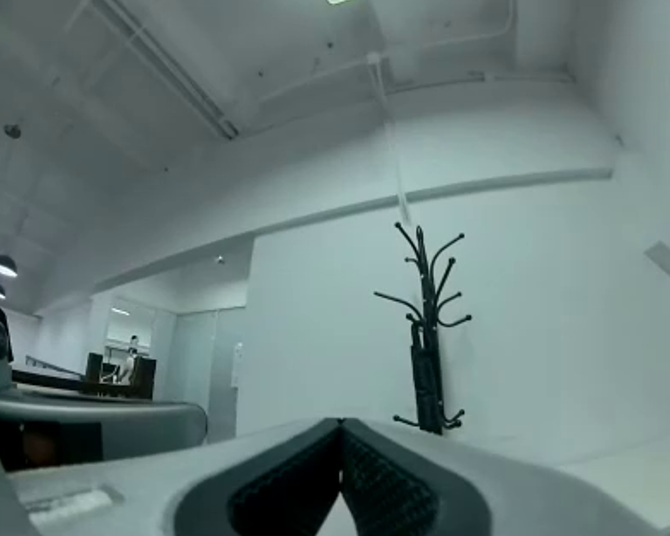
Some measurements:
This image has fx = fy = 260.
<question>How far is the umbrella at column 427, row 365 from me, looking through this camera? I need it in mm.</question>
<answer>Approx. 771 millimeters</answer>
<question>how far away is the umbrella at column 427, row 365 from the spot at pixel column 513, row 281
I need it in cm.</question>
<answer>Approx. 71.9 centimeters</answer>
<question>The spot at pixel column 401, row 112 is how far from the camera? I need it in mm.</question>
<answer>Approx. 1822 millimeters</answer>
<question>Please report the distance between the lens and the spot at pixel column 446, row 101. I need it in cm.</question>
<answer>Approx. 170.7 centimeters</answer>
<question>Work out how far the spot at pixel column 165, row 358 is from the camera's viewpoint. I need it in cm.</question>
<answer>Approx. 435.3 centimeters</answer>
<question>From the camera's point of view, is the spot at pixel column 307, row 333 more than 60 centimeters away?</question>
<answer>Yes</answer>
